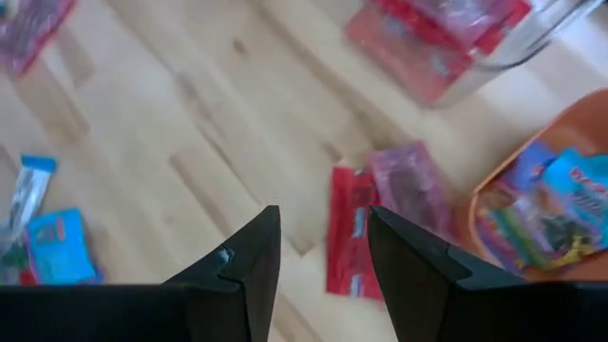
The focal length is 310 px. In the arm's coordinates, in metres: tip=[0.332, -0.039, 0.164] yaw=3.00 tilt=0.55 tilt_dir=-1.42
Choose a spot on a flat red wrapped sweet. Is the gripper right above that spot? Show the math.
Flat red wrapped sweet: at (350, 242)
Where the gripper would land: (347, 221)
Error right in the image: about 0.002 m
Error up in the image: about -0.018 m
Image right, in the arm's axes = (cos(yaw), sin(yaw)) = (cos(3.00), sin(3.00)) = (-0.990, 0.141)
Image up, in the arm's axes = (-sin(yaw), cos(yaw)) = (-0.141, -0.990)
Move = error right * image right + error up * image up = 0.002 * (-0.990, 0.141) + (-0.018) * (-0.141, -0.990) = (0.001, 0.018) m
New position = tip + move = (0.332, -0.039) + (0.001, 0.018) = (0.333, -0.021) m
Length of the move = sqrt(0.001^2 + 0.018^2) = 0.018 m
Lined up (within 0.02 m)? 0.018 < 0.02, so yes
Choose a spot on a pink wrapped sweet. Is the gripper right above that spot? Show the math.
Pink wrapped sweet: at (409, 195)
Where the gripper would land: (347, 221)
Error right in the image: about 0.054 m
Error up in the image: about 0.023 m
Image right, in the arm's axes = (cos(yaw), sin(yaw)) = (cos(3.00), sin(3.00)) = (-0.990, 0.141)
Image up, in the arm's axes = (-sin(yaw), cos(yaw)) = (-0.141, -0.990)
Move = error right * image right + error up * image up = 0.054 * (-0.990, 0.141) + 0.023 * (-0.141, -0.990) = (-0.057, -0.015) m
New position = tip + move = (0.332, -0.039) + (-0.057, -0.015) = (0.275, -0.054) m
Length of the move = sqrt((-0.057)^2 + (-0.015)^2) = 0.059 m
Lined up (within 0.02 m)? 0.059 >= 0.02, so no
